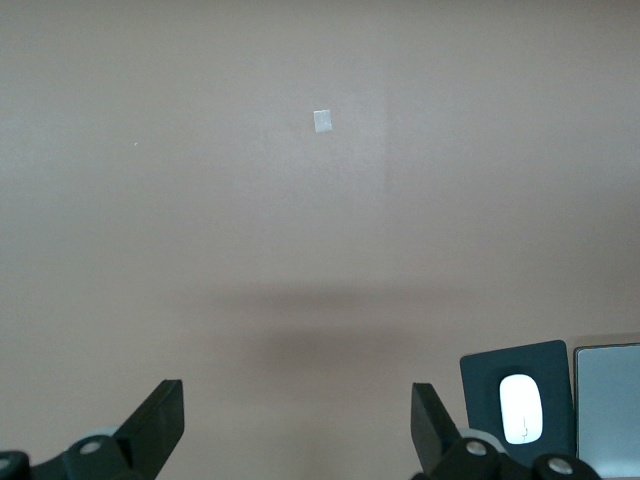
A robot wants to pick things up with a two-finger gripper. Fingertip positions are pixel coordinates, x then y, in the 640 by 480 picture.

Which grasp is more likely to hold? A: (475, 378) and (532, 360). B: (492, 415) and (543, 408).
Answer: B

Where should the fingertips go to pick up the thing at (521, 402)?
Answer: [[491, 406], [543, 402]]

